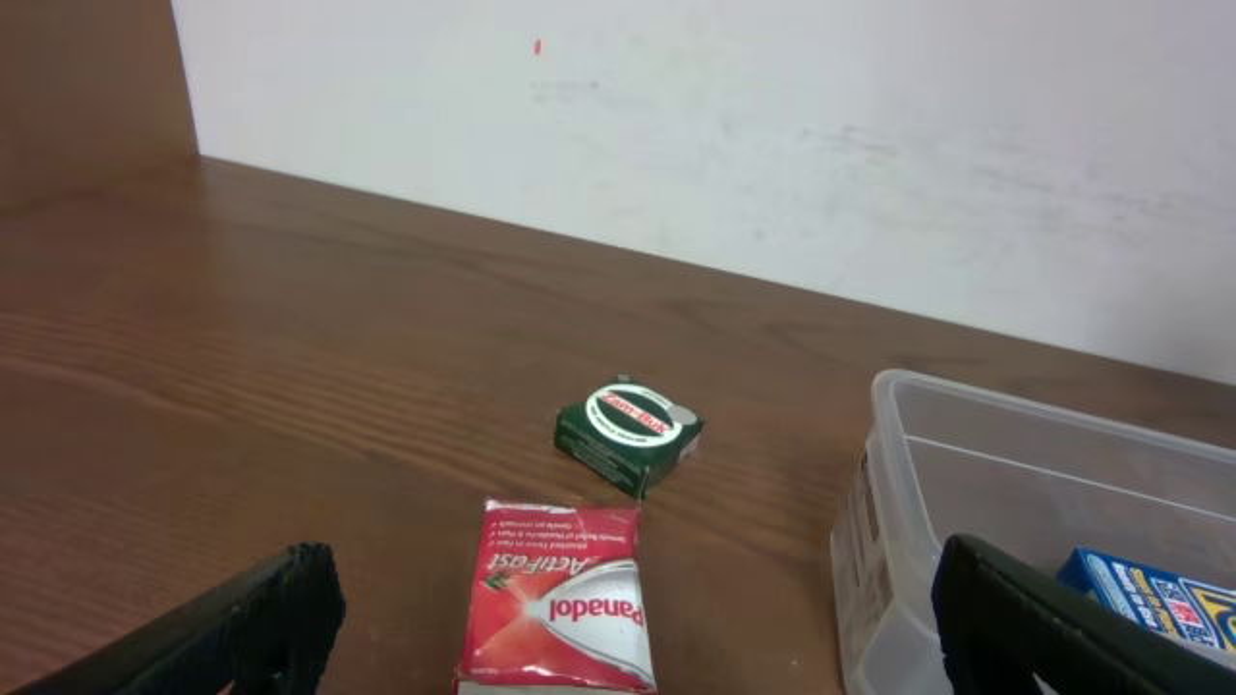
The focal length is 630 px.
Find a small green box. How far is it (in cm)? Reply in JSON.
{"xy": [628, 433], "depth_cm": 34.3}
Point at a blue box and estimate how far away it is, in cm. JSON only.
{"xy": [1179, 607], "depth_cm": 28.9}
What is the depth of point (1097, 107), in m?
0.49
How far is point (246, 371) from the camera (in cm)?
37.6
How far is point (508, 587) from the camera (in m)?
0.24
